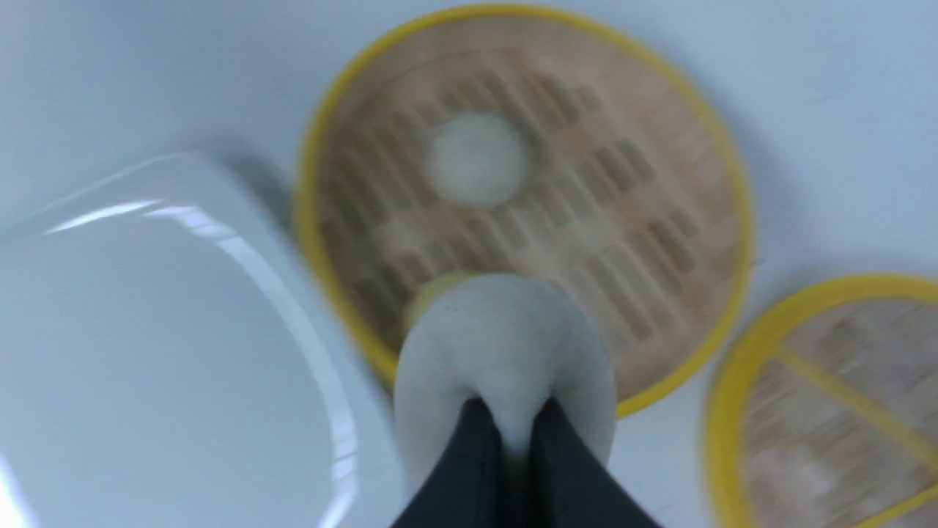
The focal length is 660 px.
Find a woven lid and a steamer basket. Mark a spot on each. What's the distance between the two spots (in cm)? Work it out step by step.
Woven lid: pixel (832, 464), depth ≈ 33.4 cm
Steamer basket: pixel (623, 226), depth ≈ 36.4 cm
Gap across the image ≈ 15.6 cm
Depth gap = 36.4 − 33.4 = 3.0 cm
Straight-line distance = √(gap across the image² + depth gap²) = √(15.6² + 3.0²) = 15.9 cm
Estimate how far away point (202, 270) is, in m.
0.362
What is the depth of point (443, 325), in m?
0.126
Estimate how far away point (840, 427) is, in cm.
33.9
